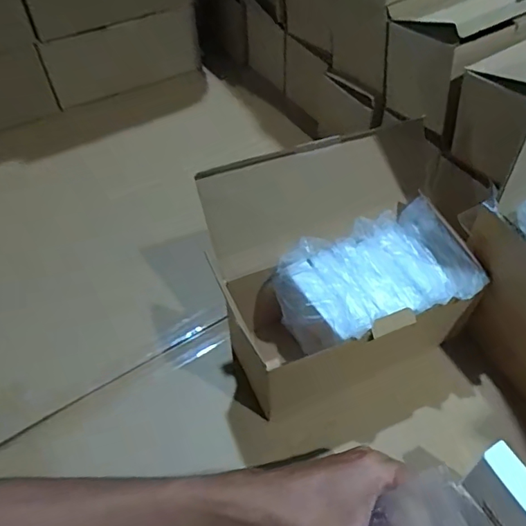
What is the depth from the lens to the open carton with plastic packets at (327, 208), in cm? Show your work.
Edge pixels: (211, 265), (486, 192)
Real size across the line of sight ≈ 25.2 cm
Size in the image = √((486 - 211)² + (265 - 192)²) = 285 px
Focal length ≈ 500 px
Depth = focal length × real size / size in the image = 500 × 25.2 / 285 = 44.2 cm
